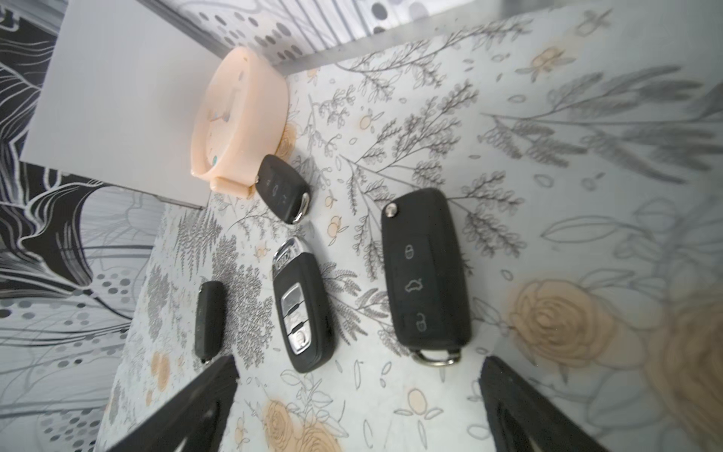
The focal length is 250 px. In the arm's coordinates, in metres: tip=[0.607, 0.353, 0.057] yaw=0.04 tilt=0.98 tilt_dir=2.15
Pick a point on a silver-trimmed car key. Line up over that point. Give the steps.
Silver-trimmed car key: pixel (304, 309)
Spot straight below the gripper: (403, 360)
Offset right in the picture ≈ -0.057 m
Offset up in the picture ≈ 0.022 m
Picture right, in the arm's axes = (cos(yaw), sin(yaw)) = (cos(0.04), sin(0.04)) = (0.999, 0.040)
Picture up, in the arm's axes = (-sin(yaw), cos(yaw)) = (-0.040, 0.999)
Move = offset right × picture right + offset up × picture up = -0.057 × (0.999, 0.040) + 0.022 × (-0.040, 0.999) = (-0.058, 0.020) m
New position = tip + move = (0.607, 0.353) + (-0.058, 0.020) = (0.549, 0.373) m
Length of the move = √((-0.058)² + 0.020²) = 0.061 m
Lined up already (within 0.02 m)? 0.061 ≥ 0.02, so no
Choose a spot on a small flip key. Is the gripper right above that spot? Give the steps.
Small flip key: pixel (282, 187)
Spot straight below the gripper: (403, 360)
Offset right in the picture ≈ -0.082 m
Offset up in the picture ≈ 0.101 m
Picture right, in the arm's axes = (cos(yaw), sin(yaw)) = (cos(0.04), sin(0.04)) = (0.999, 0.040)
Picture up, in the arm's axes = (-sin(yaw), cos(yaw)) = (-0.040, 0.999)
Move = offset right × picture right + offset up × picture up = -0.082 × (0.999, 0.040) + 0.101 × (-0.040, 0.999) = (-0.086, 0.098) m
New position = tip + move = (0.607, 0.353) + (-0.086, 0.098) = (0.521, 0.451) m
Length of the move = √((-0.086)² + 0.098²) = 0.130 m
Lined up (within 0.02 m)? 0.130 ≥ 0.02, so no
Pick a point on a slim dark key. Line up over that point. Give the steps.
Slim dark key: pixel (209, 316)
Spot straight below the gripper: (403, 360)
Offset right in the picture ≈ -0.186 m
Offset up in the picture ≈ 0.017 m
Picture right, in the arm's axes = (cos(yaw), sin(yaw)) = (cos(0.04), sin(0.04)) = (0.999, 0.040)
Picture up, in the arm's axes = (-sin(yaw), cos(yaw)) = (-0.040, 0.999)
Move = offset right × picture right + offset up × picture up = -0.186 × (0.999, 0.040) + 0.017 × (-0.040, 0.999) = (-0.186, 0.010) m
New position = tip + move = (0.607, 0.353) + (-0.186, 0.010) = (0.421, 0.363) m
Length of the move = √((-0.186)² + 0.010²) = 0.186 m
Lined up already (within 0.02 m)? 0.186 ≥ 0.02, so no
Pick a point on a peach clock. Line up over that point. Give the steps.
Peach clock: pixel (238, 116)
Spot straight below the gripper: (403, 360)
Offset right in the picture ≈ -0.121 m
Offset up in the picture ≈ 0.165 m
Picture right, in the arm's axes = (cos(yaw), sin(yaw)) = (cos(0.04), sin(0.04)) = (0.999, 0.040)
Picture up, in the arm's axes = (-sin(yaw), cos(yaw)) = (-0.040, 0.999)
Move = offset right × picture right + offset up × picture up = -0.121 × (0.999, 0.040) + 0.165 × (-0.040, 0.999) = (-0.127, 0.160) m
New position = tip + move = (0.607, 0.353) + (-0.127, 0.160) = (0.480, 0.513) m
Length of the move = √((-0.127)² + 0.160²) = 0.204 m
Lined up already (within 0.02 m)? 0.204 ≥ 0.02, so no
